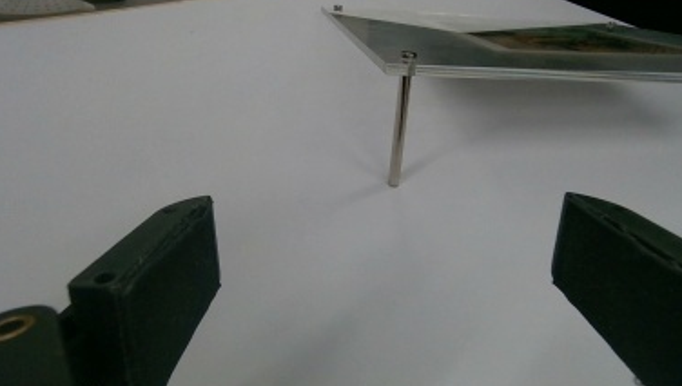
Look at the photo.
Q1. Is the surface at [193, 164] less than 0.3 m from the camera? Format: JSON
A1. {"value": true}

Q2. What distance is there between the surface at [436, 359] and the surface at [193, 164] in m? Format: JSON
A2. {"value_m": 0.157}

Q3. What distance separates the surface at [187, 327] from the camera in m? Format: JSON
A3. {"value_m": 0.080}

